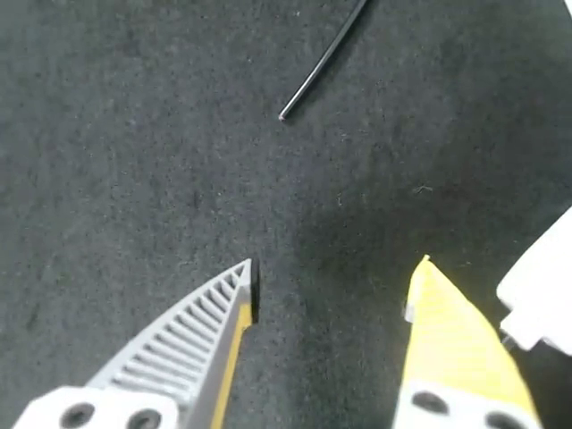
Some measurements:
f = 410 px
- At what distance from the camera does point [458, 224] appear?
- 0.150 meters.
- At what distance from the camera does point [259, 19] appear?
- 0.158 meters.
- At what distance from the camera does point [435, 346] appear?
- 0.093 meters.
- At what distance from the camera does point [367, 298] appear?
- 0.153 meters.
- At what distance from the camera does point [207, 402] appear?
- 0.083 meters.
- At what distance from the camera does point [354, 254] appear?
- 0.153 meters.
